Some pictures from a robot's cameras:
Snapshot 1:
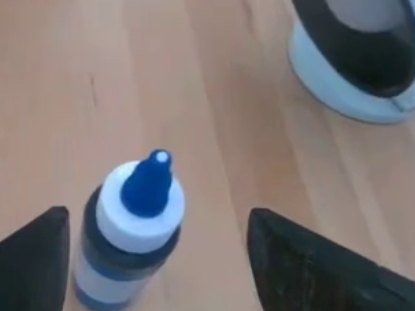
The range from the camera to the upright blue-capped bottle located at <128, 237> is 133 mm.
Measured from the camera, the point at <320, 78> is 319 mm away.
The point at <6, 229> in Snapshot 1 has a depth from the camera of 205 mm.
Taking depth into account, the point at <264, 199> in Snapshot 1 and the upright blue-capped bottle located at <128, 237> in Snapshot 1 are 144 mm apart.
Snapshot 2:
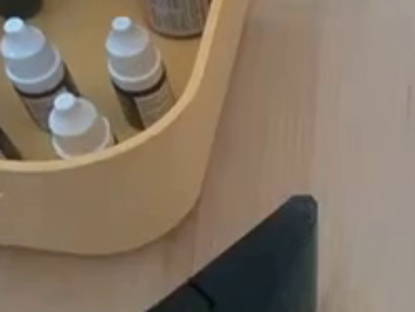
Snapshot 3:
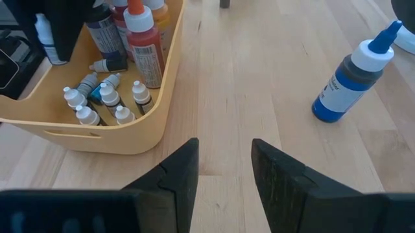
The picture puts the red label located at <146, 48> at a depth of 219 mm.
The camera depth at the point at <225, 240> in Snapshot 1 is 244 mm.
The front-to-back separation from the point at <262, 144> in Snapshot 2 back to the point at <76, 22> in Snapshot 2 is 40 mm.
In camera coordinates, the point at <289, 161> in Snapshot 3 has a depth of 79 mm.
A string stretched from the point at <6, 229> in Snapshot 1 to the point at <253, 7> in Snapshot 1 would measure 249 mm.
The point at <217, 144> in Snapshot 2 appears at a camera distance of 252 mm.
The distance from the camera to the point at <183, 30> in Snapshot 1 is 318 mm.
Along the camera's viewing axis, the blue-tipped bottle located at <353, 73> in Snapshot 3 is 189 mm out.
